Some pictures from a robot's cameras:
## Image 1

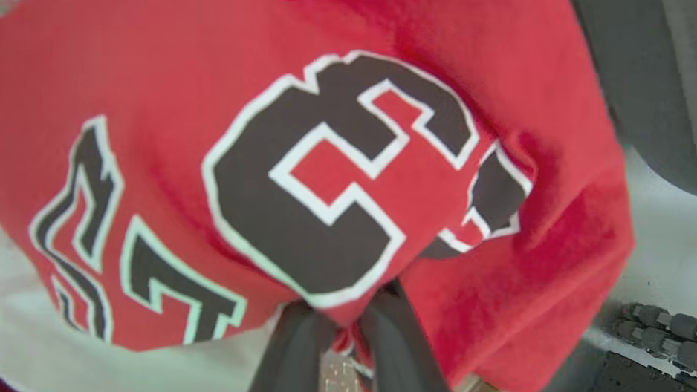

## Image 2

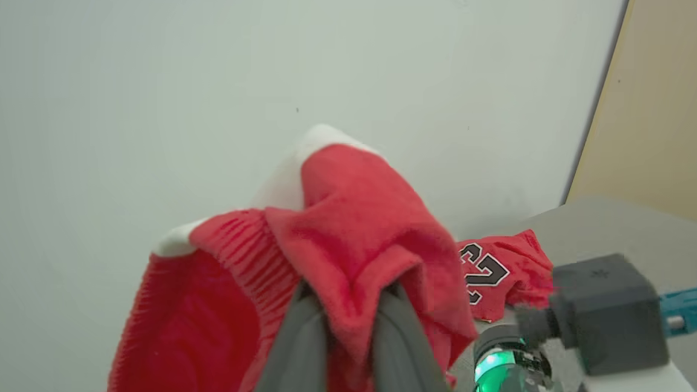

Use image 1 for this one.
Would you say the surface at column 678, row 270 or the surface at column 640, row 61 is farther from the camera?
the surface at column 678, row 270

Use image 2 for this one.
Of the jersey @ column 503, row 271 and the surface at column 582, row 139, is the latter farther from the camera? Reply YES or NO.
YES

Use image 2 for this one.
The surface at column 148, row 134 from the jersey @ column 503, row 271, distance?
about 0.562 m

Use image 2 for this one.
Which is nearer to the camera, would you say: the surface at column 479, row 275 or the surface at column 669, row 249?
the surface at column 479, row 275

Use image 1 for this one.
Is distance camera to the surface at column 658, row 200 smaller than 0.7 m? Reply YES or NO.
YES

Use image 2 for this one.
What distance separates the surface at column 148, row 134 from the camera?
about 0.536 m

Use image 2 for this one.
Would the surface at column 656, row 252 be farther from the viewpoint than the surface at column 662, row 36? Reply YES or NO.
NO

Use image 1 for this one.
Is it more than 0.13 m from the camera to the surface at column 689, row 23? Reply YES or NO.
YES

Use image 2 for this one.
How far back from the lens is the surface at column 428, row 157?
about 0.967 m

